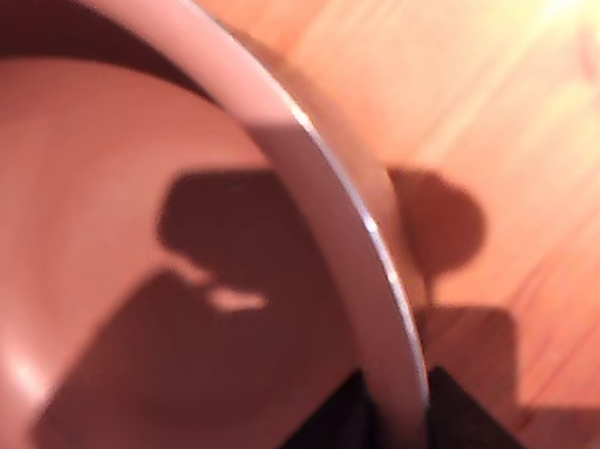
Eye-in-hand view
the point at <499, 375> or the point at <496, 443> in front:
The point at <496, 443>.
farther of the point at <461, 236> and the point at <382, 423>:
The point at <461, 236>.
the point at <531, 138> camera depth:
20.5 cm.
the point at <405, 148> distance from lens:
21.5 cm.
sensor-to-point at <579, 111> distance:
20.0 cm.
